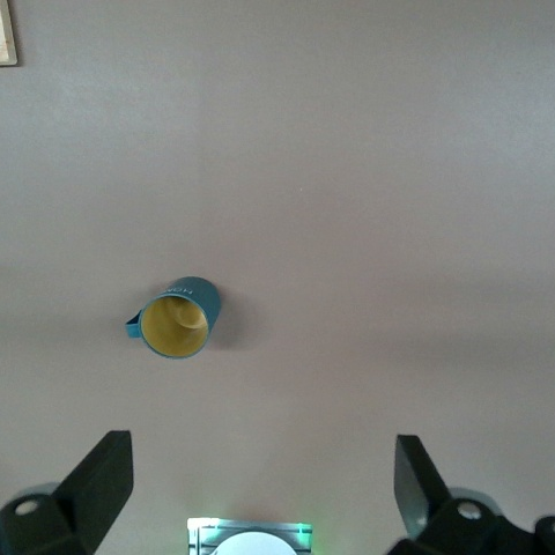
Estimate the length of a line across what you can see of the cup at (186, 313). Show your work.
Real size ≈ 11.3 cm
Edge pixels: (150, 348), (214, 288)
Size in pixels = sqrt((214 - 150)^2 + (348 - 288)^2) = 88 px
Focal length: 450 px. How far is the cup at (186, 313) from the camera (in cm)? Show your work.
Depth = focal length * real size / size in pixels = 450 * 11.3 / 88 = 57.8 cm
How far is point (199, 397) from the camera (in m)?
0.651
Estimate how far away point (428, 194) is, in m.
0.577
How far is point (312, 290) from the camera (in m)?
0.610
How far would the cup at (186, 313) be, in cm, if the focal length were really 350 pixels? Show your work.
Depth = focal length * real size / size in pixels = 350 * 11.3 / 88 = 44.9 cm
